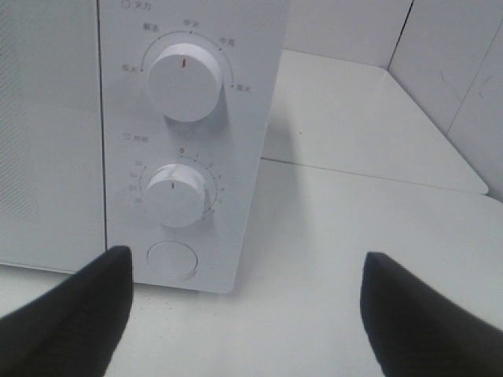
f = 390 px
The along-axis distance from the fingertips to the round button works out to 0.132 m.
To be in line with the round button, the fingertips should slide 0.052 m left.
